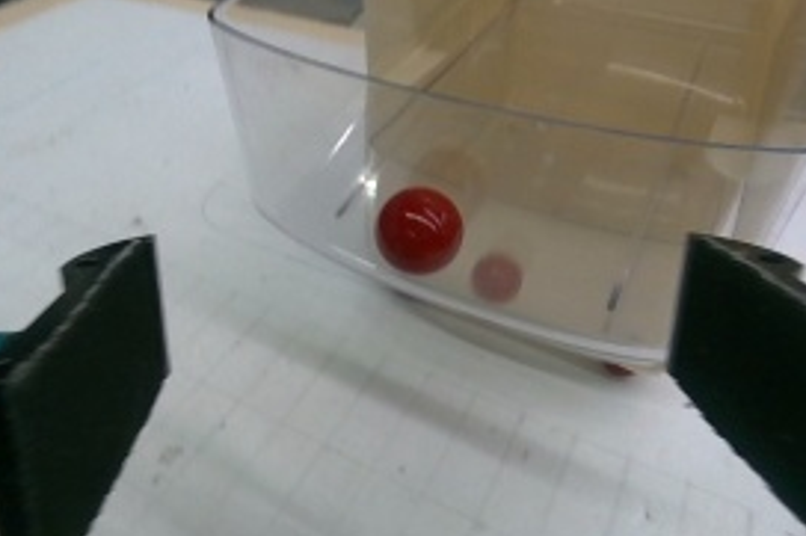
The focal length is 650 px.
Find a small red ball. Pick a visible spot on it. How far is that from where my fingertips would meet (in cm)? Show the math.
Where the fingertips would meet: pixel (399, 282), depth ≈ 11.2 cm
Small red ball: pixel (422, 229), depth ≈ 12.0 cm
Forward = object depth − fingertip depth = 12.0 − 11.2 = 0.8 cm
Right of the fingertips ≈ 0.5 cm
Down from the fingertips ≈ -0.9 cm
Straight-line distance = √(forward² + right² + down²) = √(0.8² + 0.5² + (-0.9)²) = 1.3 cm
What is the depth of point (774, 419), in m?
0.078
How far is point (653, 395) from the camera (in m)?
0.245
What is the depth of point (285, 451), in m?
0.230
